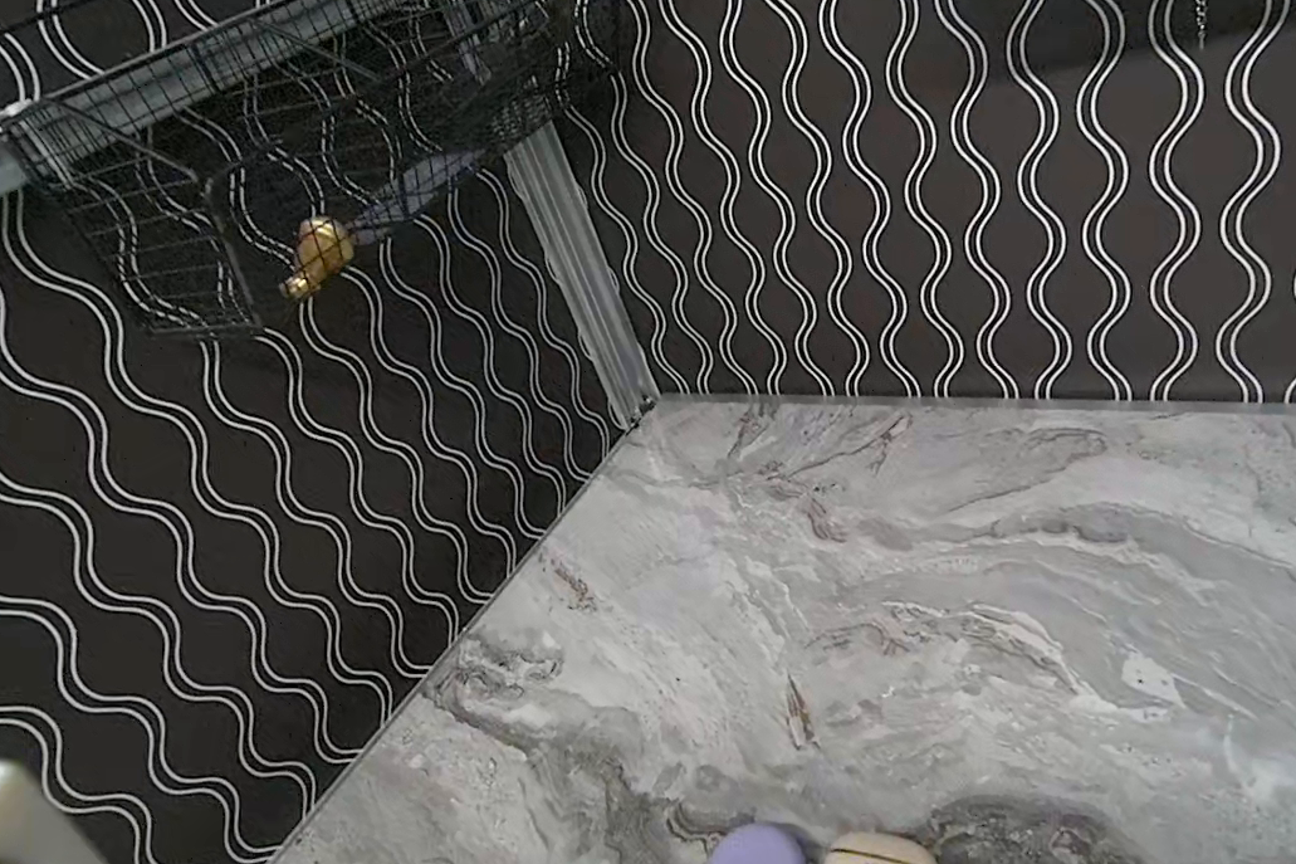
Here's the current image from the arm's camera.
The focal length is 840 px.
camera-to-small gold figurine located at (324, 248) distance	18 inches
